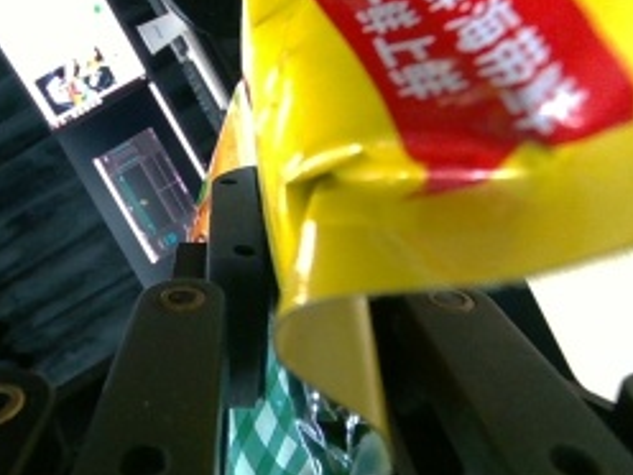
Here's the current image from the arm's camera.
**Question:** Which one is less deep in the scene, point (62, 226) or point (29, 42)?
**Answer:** point (29, 42)

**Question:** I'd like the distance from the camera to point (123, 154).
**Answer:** 5.7 feet

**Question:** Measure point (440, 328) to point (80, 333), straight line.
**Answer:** 8.0 feet

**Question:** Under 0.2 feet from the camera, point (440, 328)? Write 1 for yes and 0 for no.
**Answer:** 0

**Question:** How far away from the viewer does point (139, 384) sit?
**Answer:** 0.2 feet

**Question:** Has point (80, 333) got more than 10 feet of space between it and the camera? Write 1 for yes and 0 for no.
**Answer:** 0

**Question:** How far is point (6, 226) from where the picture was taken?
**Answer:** 7.1 feet

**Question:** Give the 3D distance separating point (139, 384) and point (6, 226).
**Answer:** 8.0 feet

